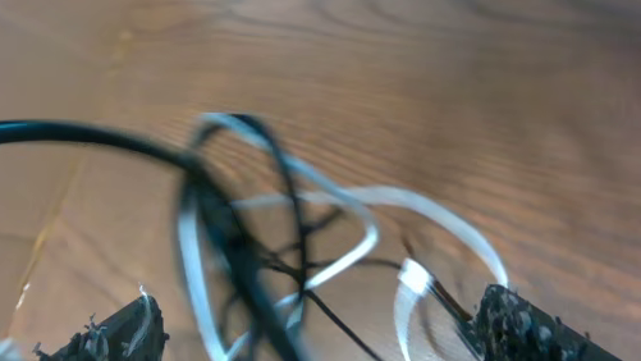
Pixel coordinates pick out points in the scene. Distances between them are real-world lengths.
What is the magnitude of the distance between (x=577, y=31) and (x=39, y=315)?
36.42 inches

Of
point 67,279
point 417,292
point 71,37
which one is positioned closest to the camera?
point 417,292

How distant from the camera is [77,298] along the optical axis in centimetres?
69.2

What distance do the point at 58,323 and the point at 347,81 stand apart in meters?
0.652

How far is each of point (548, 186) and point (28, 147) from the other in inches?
34.78

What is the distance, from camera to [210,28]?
2.220 ft

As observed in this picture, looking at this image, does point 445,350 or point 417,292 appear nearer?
point 445,350

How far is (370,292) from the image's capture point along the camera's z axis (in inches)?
14.95

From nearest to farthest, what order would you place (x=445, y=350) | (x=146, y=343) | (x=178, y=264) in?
(x=146, y=343)
(x=445, y=350)
(x=178, y=264)

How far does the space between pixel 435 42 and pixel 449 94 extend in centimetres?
6.2

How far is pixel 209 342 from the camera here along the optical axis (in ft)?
1.579

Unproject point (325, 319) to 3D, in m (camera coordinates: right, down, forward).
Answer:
(0.005, 0.134, 0.399)

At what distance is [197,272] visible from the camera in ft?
1.731

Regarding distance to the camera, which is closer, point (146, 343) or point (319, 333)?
point (146, 343)

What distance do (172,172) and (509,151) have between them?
473mm

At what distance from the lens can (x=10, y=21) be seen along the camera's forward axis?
72.9 centimetres

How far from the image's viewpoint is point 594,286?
0.285 m

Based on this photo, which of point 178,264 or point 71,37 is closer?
point 178,264

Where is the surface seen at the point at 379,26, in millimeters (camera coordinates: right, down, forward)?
(65, -172, 464)

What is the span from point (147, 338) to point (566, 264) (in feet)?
0.981

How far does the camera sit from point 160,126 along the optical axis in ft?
2.247

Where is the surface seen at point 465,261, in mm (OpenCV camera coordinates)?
(117, 66, 339)

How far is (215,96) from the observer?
0.614 m
